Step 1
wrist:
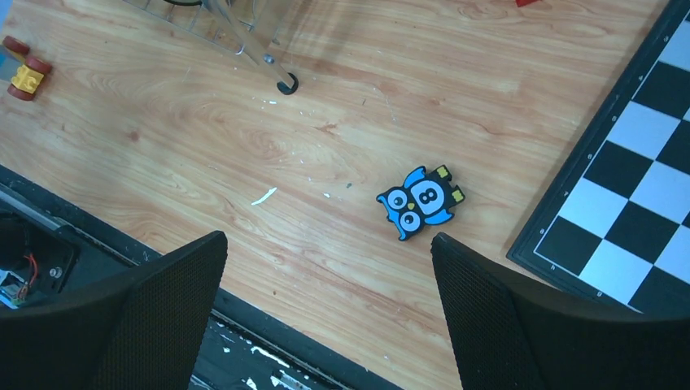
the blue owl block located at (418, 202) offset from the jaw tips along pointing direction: 0.12 metres
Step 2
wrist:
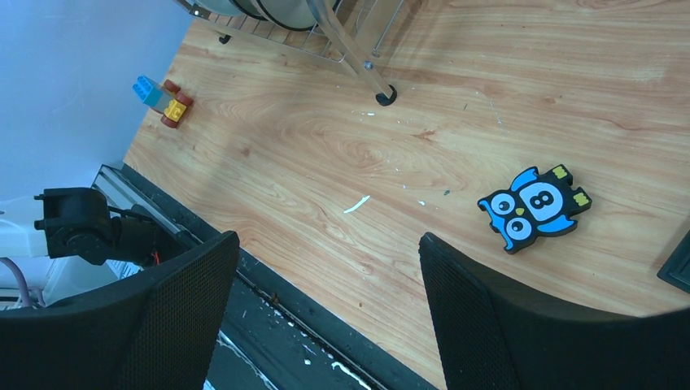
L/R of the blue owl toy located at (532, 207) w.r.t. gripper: right
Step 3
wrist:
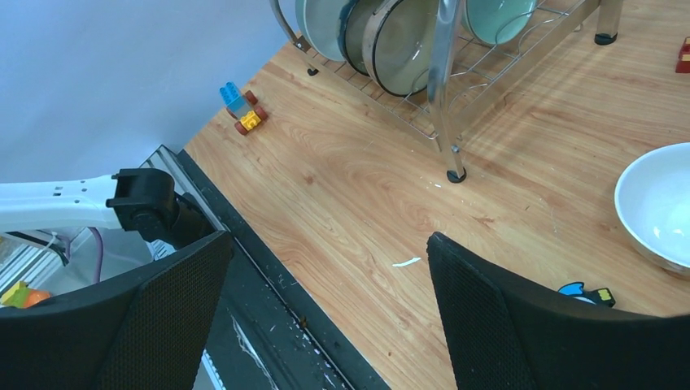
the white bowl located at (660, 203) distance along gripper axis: 0.12 metres
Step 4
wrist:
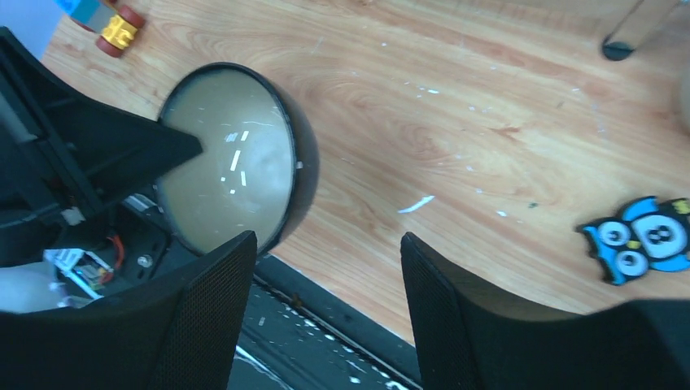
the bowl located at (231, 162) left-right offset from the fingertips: left by 0.08 metres
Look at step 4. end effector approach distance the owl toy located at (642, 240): 0.05 metres
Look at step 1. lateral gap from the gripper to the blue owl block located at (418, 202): right by 0.07 metres
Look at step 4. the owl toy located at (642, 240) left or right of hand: right
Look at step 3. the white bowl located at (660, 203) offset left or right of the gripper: right by 0.29 metres
